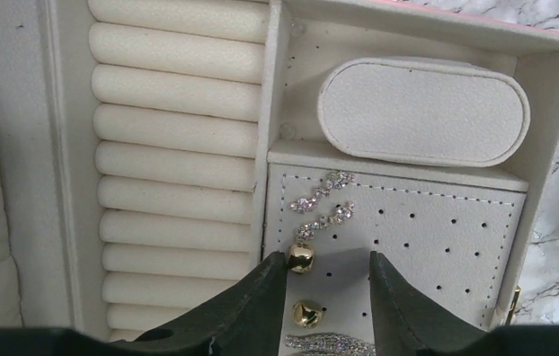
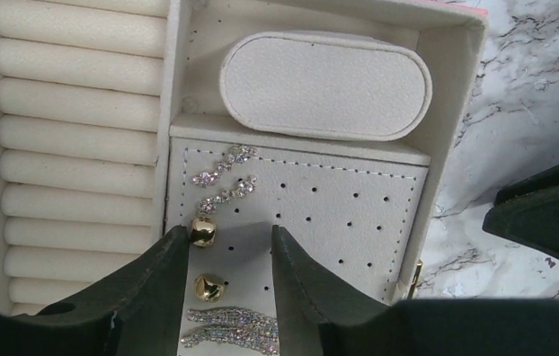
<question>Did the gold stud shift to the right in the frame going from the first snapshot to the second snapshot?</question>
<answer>no</answer>
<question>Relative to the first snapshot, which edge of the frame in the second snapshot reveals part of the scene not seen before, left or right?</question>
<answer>right</answer>
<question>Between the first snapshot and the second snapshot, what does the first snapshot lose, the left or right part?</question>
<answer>right</answer>
